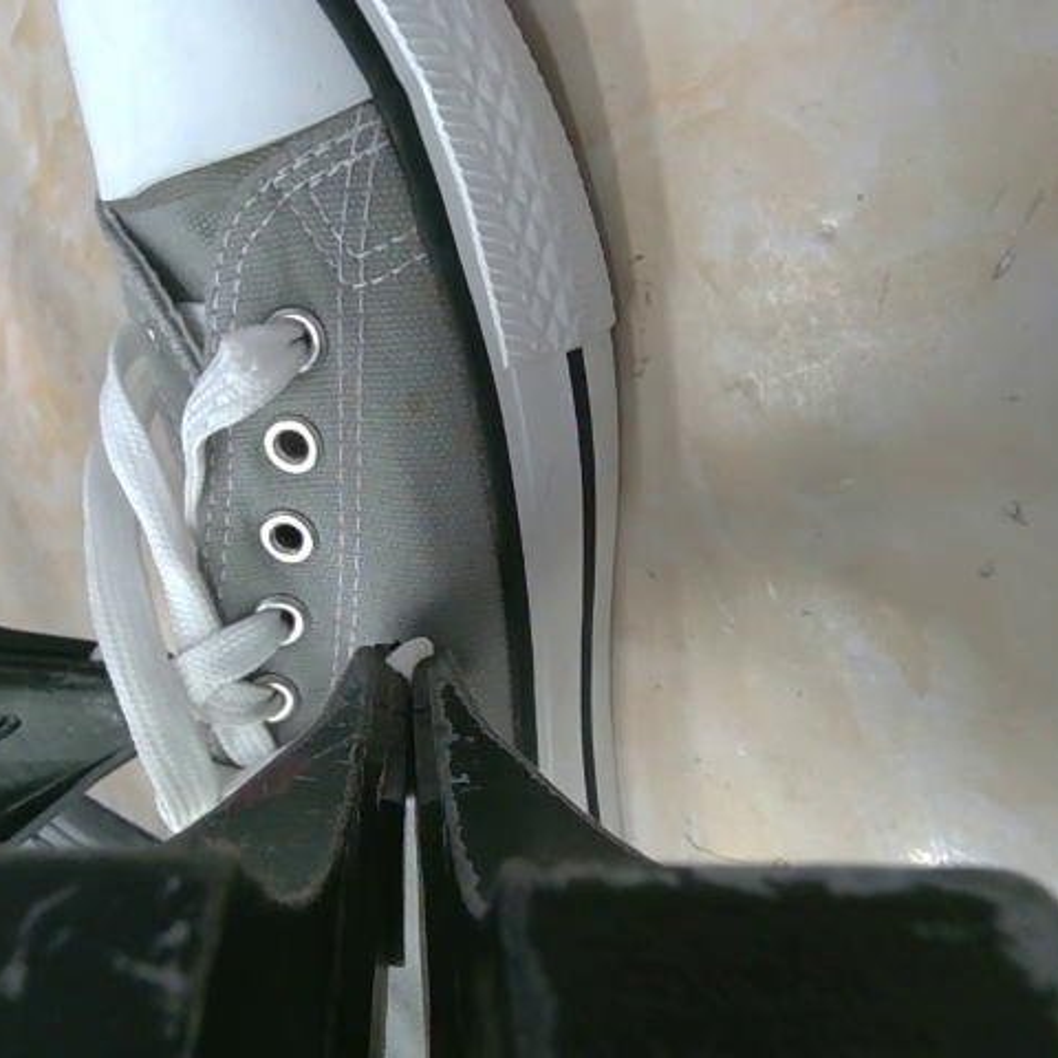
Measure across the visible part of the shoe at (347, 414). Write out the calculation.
Physical size ≈ 8.4 cm
Edge pixels: (101, 423), (614, 406)
Apparent size = sqrt((614 - 101)^2 + (423 - 406)^2) = 513 px
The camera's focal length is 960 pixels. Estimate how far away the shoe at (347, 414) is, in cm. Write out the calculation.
Distance = focal length * physical size / apparent size = 960 * 8.4 / 513 = 15.7 cm
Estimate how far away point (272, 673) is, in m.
0.166
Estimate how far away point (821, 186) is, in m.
0.115
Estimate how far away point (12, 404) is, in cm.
38.4
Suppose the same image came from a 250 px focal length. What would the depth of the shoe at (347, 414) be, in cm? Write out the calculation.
Distance = focal length * physical size / apparent size = 250 * 8.4 / 513 = 4.1 cm
